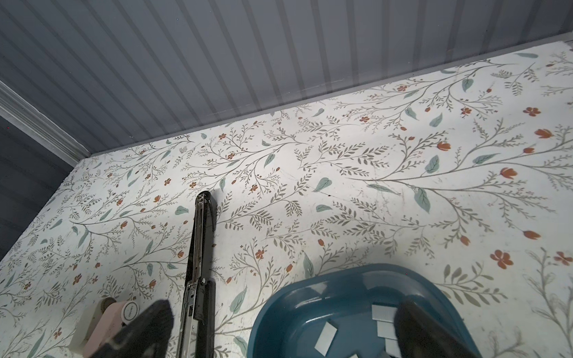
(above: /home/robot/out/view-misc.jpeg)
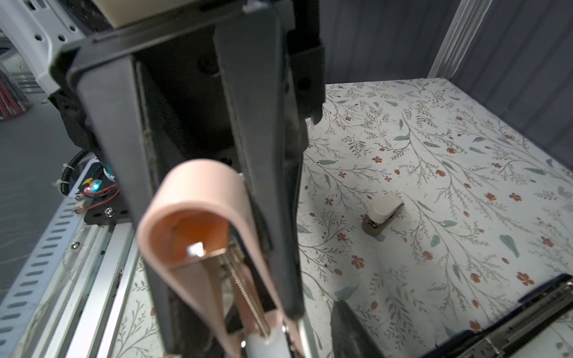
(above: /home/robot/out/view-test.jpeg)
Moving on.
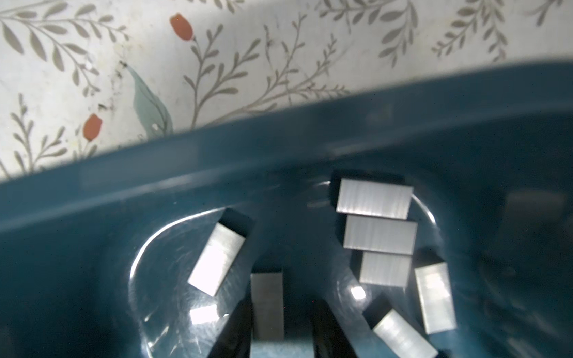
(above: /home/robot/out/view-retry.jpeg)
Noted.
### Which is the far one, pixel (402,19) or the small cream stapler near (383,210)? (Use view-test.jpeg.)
Pixel (402,19)

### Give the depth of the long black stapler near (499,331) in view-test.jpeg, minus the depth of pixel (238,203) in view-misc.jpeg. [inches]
-6 inches

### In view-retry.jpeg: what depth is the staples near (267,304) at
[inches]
4 inches

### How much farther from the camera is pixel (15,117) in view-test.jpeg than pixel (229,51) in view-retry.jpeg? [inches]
15 inches

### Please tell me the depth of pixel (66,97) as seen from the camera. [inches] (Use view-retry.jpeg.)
3 inches

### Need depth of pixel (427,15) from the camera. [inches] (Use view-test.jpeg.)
23 inches

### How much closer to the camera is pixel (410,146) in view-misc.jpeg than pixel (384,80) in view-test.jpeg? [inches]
14 inches

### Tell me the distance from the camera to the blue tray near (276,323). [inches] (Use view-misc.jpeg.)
9 inches

